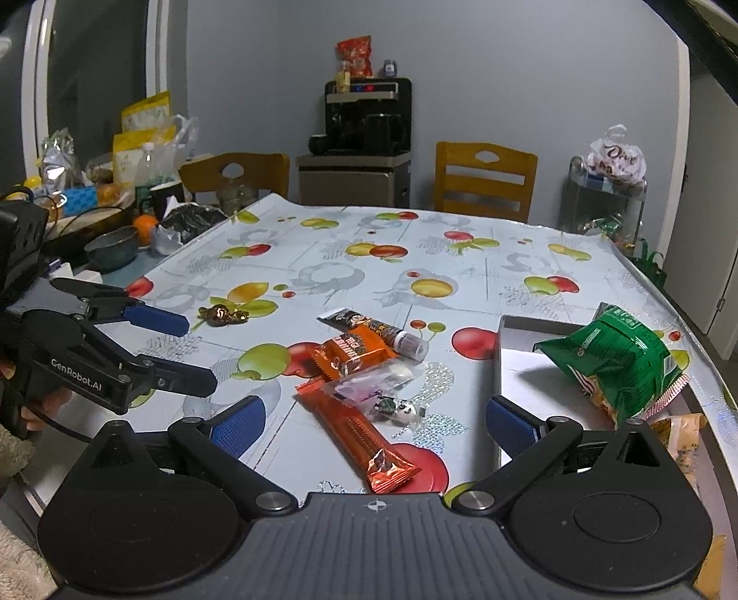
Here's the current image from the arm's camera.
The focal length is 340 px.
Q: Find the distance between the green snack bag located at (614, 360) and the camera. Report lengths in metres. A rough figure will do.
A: Estimated at 0.22 metres.
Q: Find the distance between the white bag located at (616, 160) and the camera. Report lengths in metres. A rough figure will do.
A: Estimated at 1.00 metres.
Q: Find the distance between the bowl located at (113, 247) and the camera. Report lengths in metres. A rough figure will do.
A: Estimated at 0.50 metres.
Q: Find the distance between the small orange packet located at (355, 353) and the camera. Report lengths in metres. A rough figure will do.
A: Estimated at 0.30 metres.
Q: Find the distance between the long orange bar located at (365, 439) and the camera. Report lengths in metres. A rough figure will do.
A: Estimated at 0.23 metres.
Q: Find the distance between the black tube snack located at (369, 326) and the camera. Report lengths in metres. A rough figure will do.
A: Estimated at 0.34 metres.
